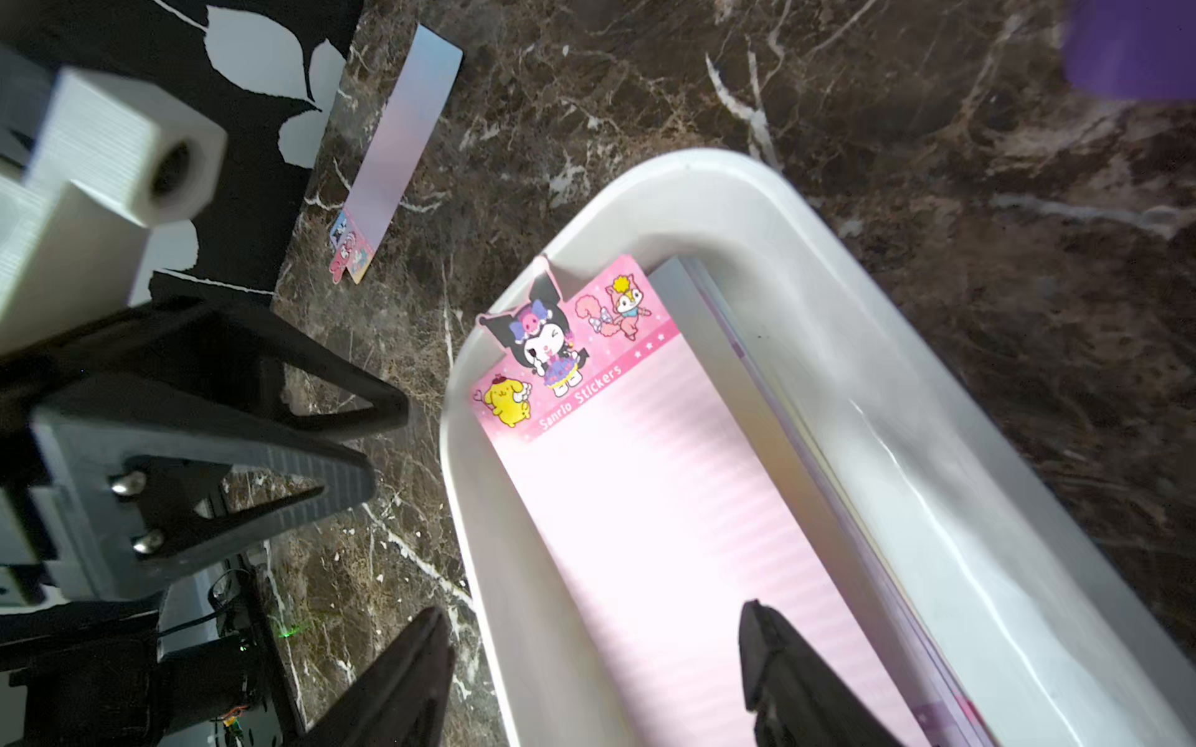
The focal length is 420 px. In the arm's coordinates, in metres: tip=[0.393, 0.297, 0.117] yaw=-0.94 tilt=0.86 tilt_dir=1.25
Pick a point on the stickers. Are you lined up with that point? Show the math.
Stickers: at (648, 517)
Spot straight below the gripper: (705, 567)
Offset right in the image ~ -0.019 m
Offset up in the image ~ 0.016 m
Image right, in the arm's axes = (cos(yaw), sin(yaw)) = (cos(-0.94), sin(-0.94)) = (0.590, -0.808)
Image up, in the arm's axes = (-sin(yaw), cos(yaw)) = (0.808, 0.590)
Move = offset right * image right + offset up * image up = -0.019 * (0.590, -0.808) + 0.016 * (0.808, 0.590) = (0.002, 0.025) m
Target = tip + move = (0.393, 0.297) + (0.002, 0.025) = (0.395, 0.322) m
Distance to move = sqrt(0.002**2 + 0.025**2) = 0.025 m
Lined up (within 0.02 m)? 0.025 >= 0.02, so no
